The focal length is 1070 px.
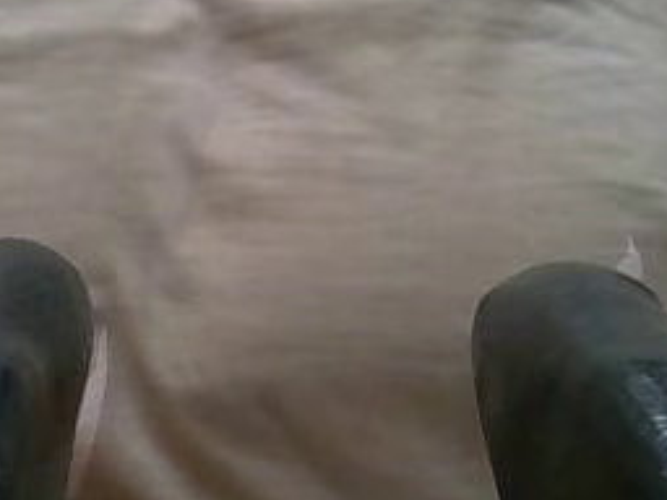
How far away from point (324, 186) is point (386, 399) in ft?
0.189

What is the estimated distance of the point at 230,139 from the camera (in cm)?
27.9

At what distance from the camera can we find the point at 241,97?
0.284 metres

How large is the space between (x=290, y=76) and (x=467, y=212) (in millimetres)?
61

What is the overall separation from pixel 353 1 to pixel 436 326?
9.8 centimetres

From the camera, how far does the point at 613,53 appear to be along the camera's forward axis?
0.987 feet

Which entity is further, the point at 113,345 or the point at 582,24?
the point at 582,24

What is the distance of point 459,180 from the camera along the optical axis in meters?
0.280

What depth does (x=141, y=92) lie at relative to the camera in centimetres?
28.1

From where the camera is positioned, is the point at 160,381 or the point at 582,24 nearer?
the point at 160,381

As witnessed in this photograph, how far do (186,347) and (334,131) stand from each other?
71 millimetres

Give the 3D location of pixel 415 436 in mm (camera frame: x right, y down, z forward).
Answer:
(19, 46, 262)

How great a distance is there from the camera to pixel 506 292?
10.4 cm

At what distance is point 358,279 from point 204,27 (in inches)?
3.37

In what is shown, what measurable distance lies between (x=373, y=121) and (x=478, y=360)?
0.181 meters

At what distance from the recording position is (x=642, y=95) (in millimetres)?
296

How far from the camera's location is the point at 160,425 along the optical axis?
25.4cm

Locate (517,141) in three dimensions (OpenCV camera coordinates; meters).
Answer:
(0.048, -0.029, 0.286)

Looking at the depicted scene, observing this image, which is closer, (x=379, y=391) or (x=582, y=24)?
(x=379, y=391)

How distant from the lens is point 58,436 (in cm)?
8.4

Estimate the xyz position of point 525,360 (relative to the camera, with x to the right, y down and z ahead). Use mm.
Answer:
(16, 9, 92)
